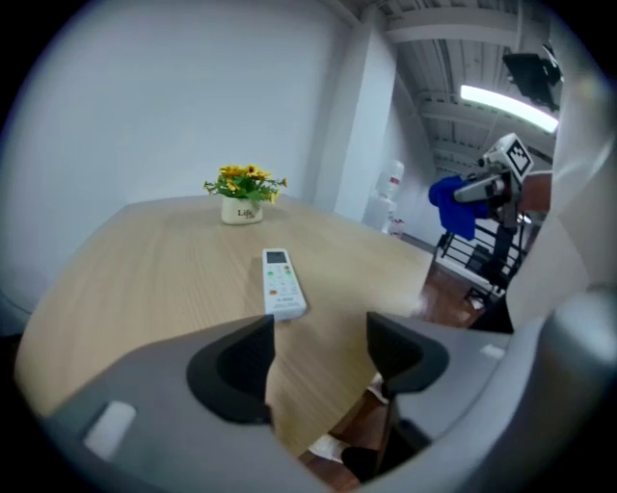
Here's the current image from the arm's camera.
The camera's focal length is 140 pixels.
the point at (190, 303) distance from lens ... 135 millimeters
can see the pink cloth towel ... False
